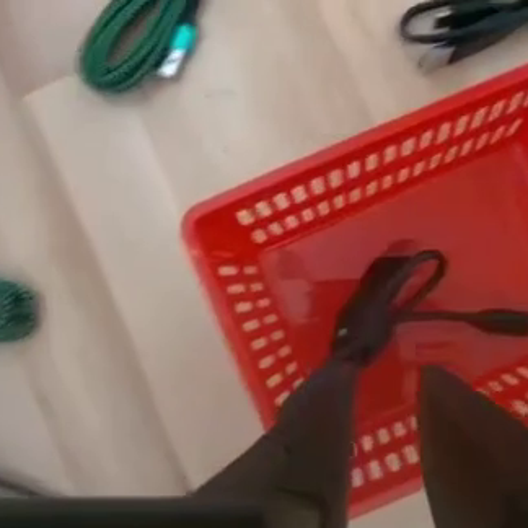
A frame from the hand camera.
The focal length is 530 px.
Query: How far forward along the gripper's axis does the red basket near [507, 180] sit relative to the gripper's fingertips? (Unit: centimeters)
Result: 13.4
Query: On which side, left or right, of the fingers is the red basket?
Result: right
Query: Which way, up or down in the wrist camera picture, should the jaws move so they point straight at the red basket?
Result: up
